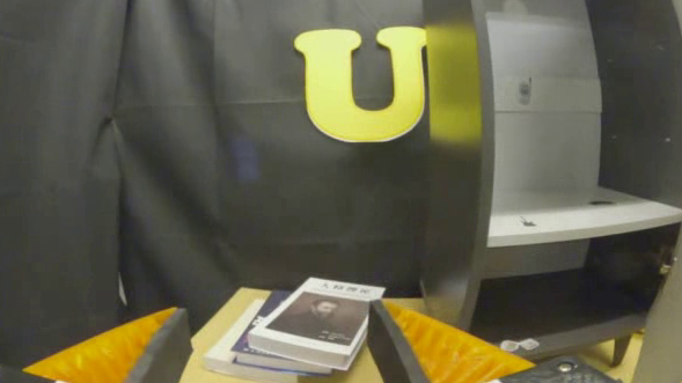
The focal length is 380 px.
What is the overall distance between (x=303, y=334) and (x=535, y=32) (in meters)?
0.798

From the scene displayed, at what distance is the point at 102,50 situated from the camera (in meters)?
0.806

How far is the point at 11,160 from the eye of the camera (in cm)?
56.5

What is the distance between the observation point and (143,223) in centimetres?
98.0

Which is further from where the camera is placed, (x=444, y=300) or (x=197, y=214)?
(x=197, y=214)

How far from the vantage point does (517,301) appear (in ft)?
2.095

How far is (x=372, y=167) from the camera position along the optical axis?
0.964 metres

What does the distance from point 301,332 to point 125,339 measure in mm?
533

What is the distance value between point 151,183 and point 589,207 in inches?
42.25

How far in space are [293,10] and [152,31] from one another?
1.385 ft

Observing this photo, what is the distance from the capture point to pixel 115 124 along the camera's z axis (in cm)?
90.8

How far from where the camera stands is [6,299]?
1.767ft

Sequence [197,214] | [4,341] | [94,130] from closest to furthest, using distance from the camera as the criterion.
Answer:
[4,341] → [94,130] → [197,214]

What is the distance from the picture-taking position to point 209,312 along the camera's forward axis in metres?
1.093

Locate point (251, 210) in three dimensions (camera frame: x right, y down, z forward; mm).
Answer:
(-244, 62, 1005)

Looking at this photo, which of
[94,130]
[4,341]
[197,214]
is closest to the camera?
[4,341]

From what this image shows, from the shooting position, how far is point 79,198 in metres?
0.788

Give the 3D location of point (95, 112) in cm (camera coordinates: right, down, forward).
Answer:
(-66.5, -22.6, 82.5)

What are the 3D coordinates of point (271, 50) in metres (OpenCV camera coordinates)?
(-0.181, -0.431, 0.917)

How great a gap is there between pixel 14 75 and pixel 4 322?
64.9cm

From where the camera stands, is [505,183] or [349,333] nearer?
[349,333]

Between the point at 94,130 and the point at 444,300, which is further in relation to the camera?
the point at 94,130

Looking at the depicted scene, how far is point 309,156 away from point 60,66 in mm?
716
